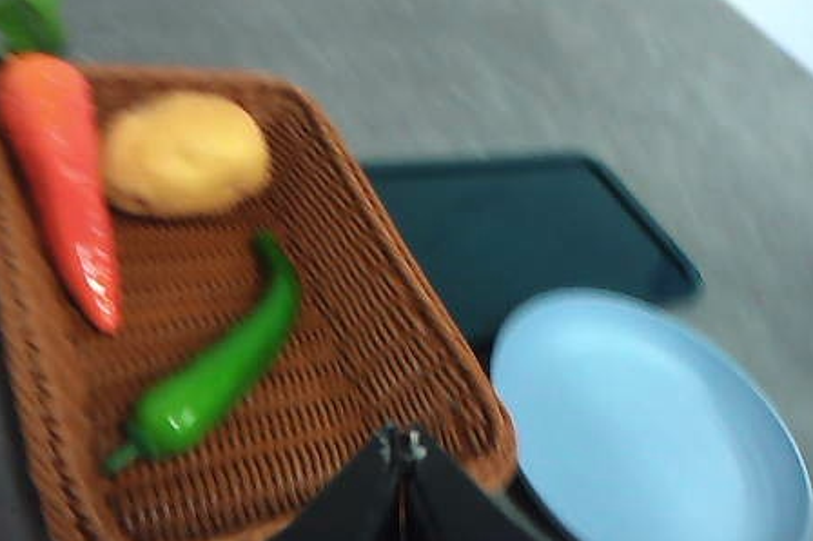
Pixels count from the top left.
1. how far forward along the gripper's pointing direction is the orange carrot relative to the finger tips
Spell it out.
twenty-seven centimetres
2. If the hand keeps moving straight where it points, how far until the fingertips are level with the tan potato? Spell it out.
thirty centimetres
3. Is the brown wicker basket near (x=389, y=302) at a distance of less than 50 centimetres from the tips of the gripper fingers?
yep
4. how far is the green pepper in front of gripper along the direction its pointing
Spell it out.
twenty-one centimetres
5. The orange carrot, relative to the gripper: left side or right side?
left
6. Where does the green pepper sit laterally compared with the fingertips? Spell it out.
left by eight centimetres
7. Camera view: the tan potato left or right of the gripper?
left
